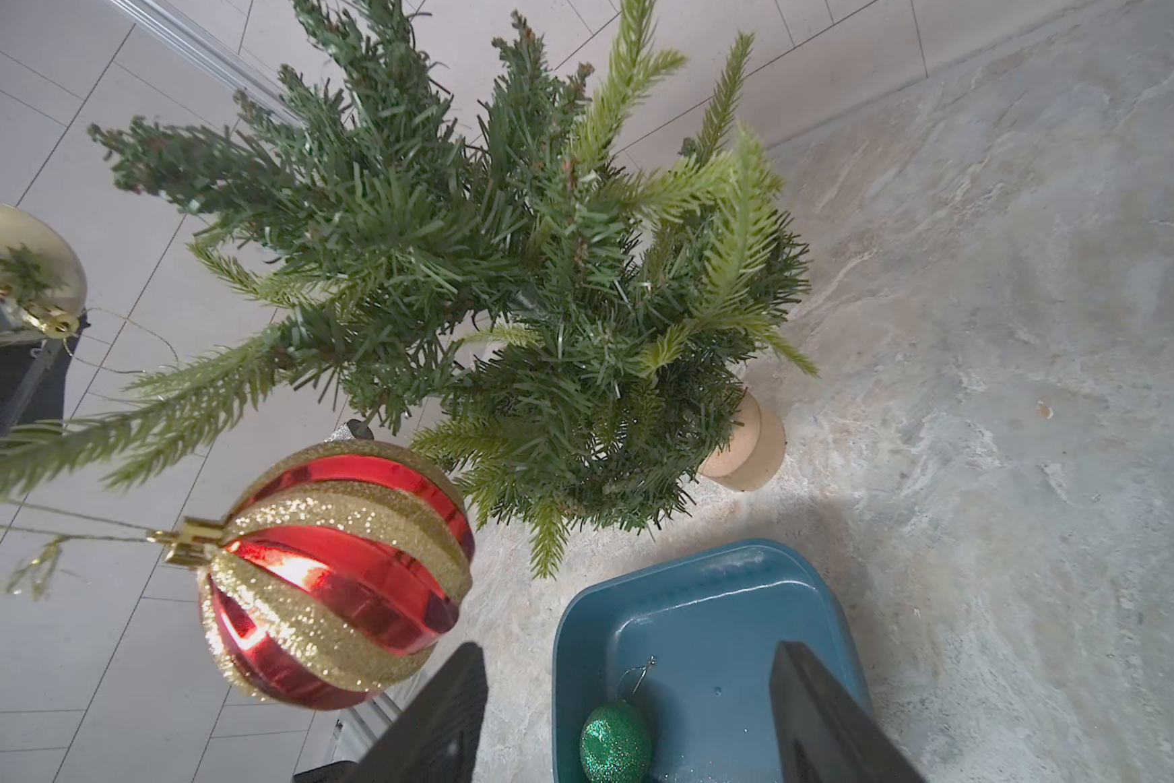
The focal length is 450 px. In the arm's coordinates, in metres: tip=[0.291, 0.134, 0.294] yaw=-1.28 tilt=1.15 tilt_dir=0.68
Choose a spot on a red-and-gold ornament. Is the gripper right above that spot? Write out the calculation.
Red-and-gold ornament: pixel (334, 576)
Where the gripper would land: (924, 689)
Offset right in the image ≈ -0.089 m
Offset up in the image ≈ 0.021 m
Image right, in the arm's axes = (cos(yaw), sin(yaw)) = (cos(-1.28), sin(-1.28)) = (0.287, -0.958)
Image up, in the arm's axes = (-sin(yaw), cos(yaw)) = (0.958, 0.287)
Move = offset right · image right + offset up · image up = -0.089 · (0.287, -0.958) + 0.021 · (0.958, 0.287) = (-0.005, 0.091) m
New position = tip + move = (0.291, 0.134) + (-0.005, 0.091) = (0.286, 0.225) m
Distance to move = √((-0.005)² + 0.091²) = 0.091 m
Lined up (within 0.02 m)? 0.091 ≥ 0.02, so no
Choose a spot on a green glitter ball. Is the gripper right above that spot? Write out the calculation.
Green glitter ball: pixel (617, 739)
Where the gripper would land: (924, 689)
Offset right in the image ≈ -0.214 m
Offset up in the image ≈ -0.033 m
Image right, in the arm's axes = (cos(yaw), sin(yaw)) = (cos(-1.28), sin(-1.28)) = (0.287, -0.958)
Image up, in the arm's axes = (-sin(yaw), cos(yaw)) = (0.958, 0.287)
Move = offset right · image right + offset up · image up = -0.214 · (0.287, -0.958) + (-0.033) · (0.958, 0.287) = (-0.093, 0.196) m
New position = tip + move = (0.291, 0.134) + (-0.093, 0.196) = (0.198, 0.330) m
Distance to move = √((-0.093)² + 0.196²) = 0.217 m
Lined up (within 0.02 m)? 0.217 ≥ 0.02, so no
